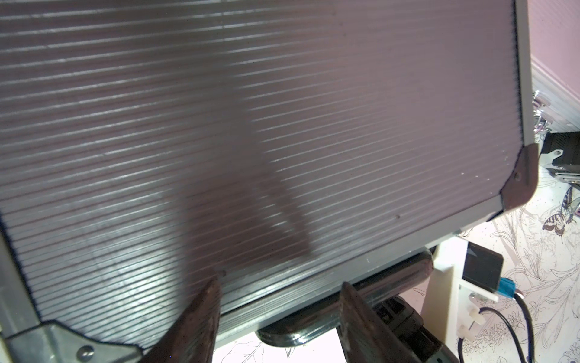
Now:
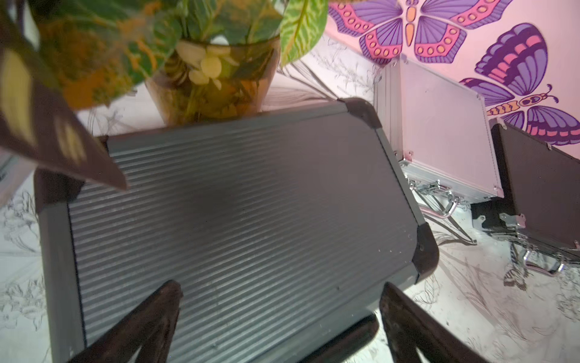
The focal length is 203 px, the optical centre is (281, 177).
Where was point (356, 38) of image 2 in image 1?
out of view
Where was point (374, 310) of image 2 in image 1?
[428, 248]
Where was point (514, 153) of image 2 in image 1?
out of view
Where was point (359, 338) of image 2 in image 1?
[410, 276]
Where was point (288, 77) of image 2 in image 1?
out of view
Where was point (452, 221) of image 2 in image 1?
hidden
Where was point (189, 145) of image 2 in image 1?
out of view
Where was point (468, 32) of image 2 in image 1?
out of view
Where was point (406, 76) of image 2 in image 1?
out of view
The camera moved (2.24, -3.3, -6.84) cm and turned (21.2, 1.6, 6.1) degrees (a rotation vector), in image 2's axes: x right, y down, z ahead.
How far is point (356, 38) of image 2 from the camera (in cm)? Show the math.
Same point in image 1: out of view, so can't triangulate
Depth by eye: about 44.6 cm
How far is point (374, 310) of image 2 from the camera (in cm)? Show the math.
Same point in image 1: (428, 248)
Lens distortion: small, but non-square pixels can throw off triangulation
Depth by eye: about 19.1 cm
